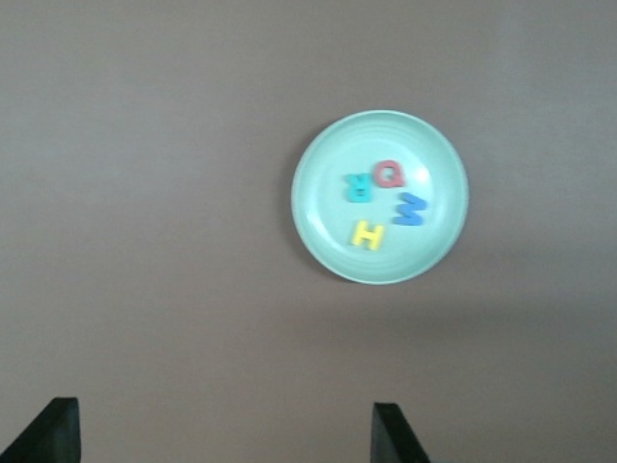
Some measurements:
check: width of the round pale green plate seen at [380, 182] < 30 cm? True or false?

true

